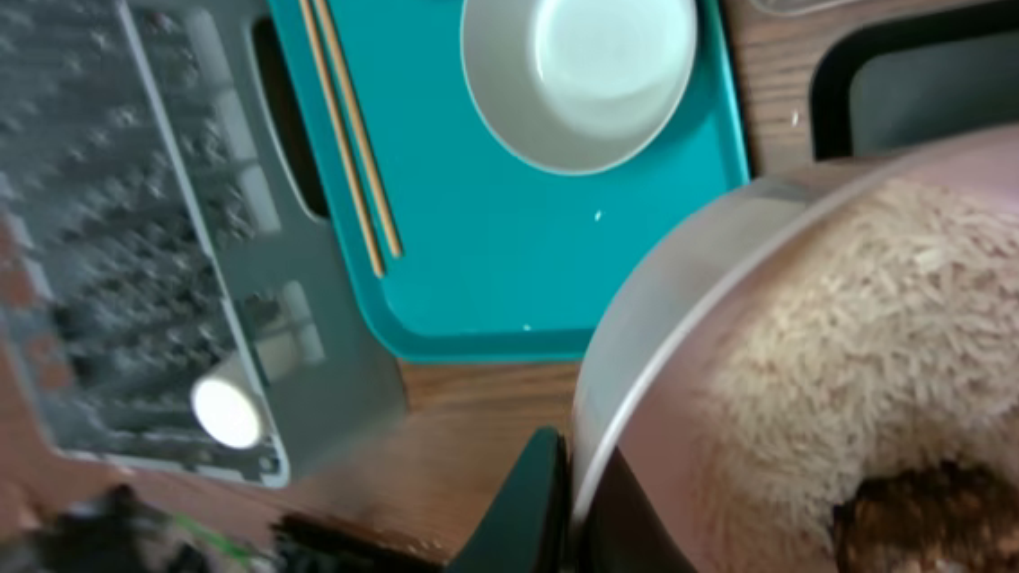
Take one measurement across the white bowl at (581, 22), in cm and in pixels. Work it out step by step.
Real size ≈ 11.9 cm
Edges: (462, 50), (694, 50)
Size in the image = 694 - 462 = 232 px
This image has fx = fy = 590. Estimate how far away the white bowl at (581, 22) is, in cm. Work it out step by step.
Distance from the camera = focal length * real size / size in the image = 590 * 11.9 / 232 = 30.3 cm
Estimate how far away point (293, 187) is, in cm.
41.0
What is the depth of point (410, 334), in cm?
43.0
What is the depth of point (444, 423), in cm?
44.4
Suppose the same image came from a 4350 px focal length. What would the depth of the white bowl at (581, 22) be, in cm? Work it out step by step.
Distance from the camera = focal length * real size / size in the image = 4350 * 11.9 / 232 = 223.1 cm
